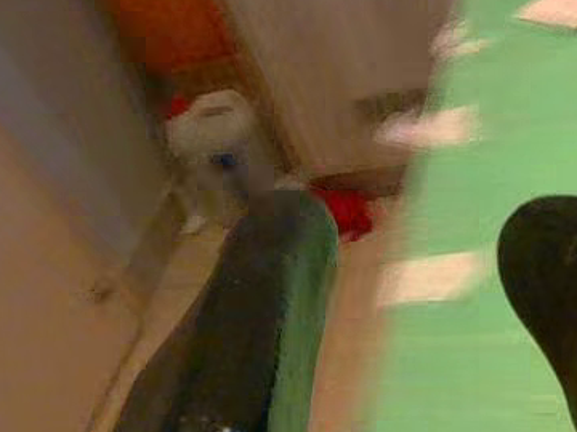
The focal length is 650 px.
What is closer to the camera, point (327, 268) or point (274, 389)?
point (274, 389)

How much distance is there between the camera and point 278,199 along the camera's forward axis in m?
0.10

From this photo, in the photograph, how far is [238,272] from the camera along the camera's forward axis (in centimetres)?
7.6

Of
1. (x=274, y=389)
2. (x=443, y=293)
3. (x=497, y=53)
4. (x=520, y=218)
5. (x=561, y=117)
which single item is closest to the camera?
(x=274, y=389)

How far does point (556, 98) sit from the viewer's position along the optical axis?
440 mm

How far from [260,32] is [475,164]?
66.6 cm

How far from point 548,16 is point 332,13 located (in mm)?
487

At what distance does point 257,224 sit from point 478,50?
491 millimetres

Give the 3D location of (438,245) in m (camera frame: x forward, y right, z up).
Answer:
(0.377, 0.088, -0.018)

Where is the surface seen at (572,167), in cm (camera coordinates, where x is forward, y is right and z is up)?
(38.1, 17.5, 3.0)

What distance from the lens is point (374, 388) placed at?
0.32 metres

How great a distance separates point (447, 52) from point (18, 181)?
2.287ft

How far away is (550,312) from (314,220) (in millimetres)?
36

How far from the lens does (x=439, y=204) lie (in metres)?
0.40

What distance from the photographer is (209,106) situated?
118.7 centimetres

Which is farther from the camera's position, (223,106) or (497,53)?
(223,106)

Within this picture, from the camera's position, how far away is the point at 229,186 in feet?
4.03

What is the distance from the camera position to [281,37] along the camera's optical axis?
1.01m

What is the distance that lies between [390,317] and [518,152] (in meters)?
0.15

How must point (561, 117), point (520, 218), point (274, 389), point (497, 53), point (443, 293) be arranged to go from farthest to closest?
1. point (497, 53)
2. point (561, 117)
3. point (443, 293)
4. point (520, 218)
5. point (274, 389)

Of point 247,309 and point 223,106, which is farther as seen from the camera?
point 223,106

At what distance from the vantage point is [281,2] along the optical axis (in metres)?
0.97

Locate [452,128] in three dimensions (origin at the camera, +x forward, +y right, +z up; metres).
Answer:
(0.457, 0.118, 0.063)
